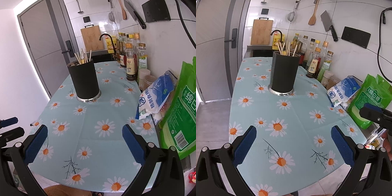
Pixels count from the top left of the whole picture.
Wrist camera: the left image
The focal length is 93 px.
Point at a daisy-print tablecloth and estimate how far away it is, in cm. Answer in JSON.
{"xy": [100, 135], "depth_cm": 25.9}
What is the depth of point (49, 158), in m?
0.229
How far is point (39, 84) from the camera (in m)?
1.708
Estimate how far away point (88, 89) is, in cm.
37.6
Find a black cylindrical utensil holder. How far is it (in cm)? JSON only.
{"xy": [84, 79], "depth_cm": 34.8}
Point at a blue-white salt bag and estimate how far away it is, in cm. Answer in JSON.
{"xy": [154, 96], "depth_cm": 23.1}
